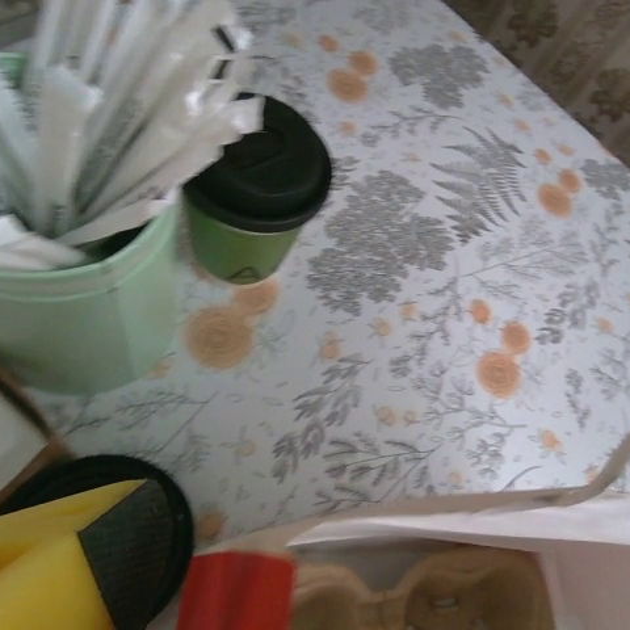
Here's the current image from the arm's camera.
1. lateral delta fingertips to the cardboard carrier at (415, 597)
Maybe 0.4 in right.
2. The cardboard carrier at (415, 597): does the gripper go up or down in its camera picture to point straight at it?
It has to go down to point at the cardboard carrier at (415, 597).
